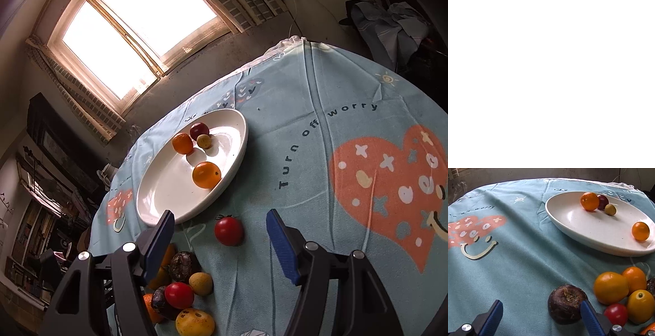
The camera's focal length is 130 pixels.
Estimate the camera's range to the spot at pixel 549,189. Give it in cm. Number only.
45.9
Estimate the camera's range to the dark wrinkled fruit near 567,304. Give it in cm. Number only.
12.1
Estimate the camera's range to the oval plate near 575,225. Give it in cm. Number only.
25.2
